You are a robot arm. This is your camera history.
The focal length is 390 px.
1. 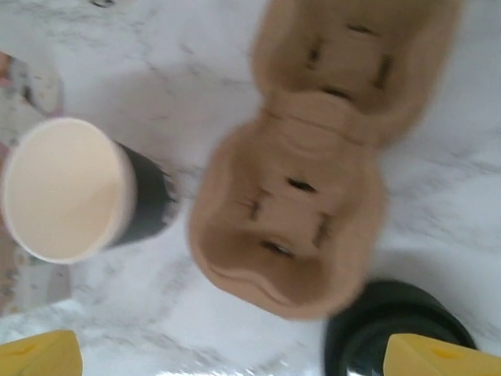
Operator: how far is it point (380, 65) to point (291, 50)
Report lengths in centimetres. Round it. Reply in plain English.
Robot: I get 6 cm.
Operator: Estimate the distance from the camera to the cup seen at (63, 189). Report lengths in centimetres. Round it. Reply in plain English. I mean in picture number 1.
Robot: Depth: 24 cm.
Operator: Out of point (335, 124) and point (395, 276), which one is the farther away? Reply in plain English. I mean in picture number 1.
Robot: Point (395, 276) is the farther one.
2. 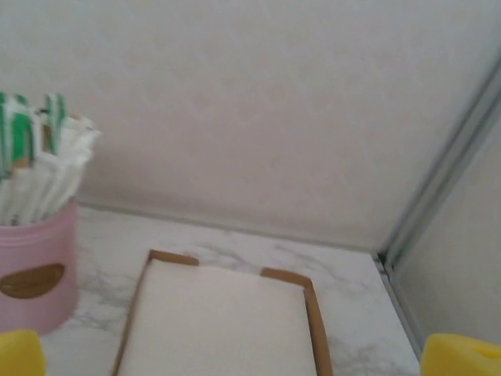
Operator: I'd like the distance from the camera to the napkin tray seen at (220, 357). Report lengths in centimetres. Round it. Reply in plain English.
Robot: It's 38 cm away.
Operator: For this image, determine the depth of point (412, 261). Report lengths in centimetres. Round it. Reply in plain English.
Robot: Around 66 cm.
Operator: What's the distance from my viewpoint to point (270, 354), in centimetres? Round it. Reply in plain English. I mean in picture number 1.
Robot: 29 cm or so.
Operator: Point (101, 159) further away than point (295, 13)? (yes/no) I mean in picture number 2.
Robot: Yes
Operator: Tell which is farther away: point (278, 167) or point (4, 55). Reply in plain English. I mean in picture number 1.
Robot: Point (4, 55), it's more distant.
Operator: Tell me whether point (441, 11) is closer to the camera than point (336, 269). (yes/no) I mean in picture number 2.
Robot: Yes
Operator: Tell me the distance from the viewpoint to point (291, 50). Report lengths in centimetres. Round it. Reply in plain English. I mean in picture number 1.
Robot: Roughly 25 cm from the viewpoint.
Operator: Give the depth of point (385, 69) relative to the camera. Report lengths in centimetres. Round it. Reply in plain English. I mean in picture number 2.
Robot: I'd say 52 cm.
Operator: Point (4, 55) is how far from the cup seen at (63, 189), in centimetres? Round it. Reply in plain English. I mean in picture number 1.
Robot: roughly 15 cm
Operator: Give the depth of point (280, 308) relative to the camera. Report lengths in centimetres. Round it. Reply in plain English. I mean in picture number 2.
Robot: Estimated at 46 cm.
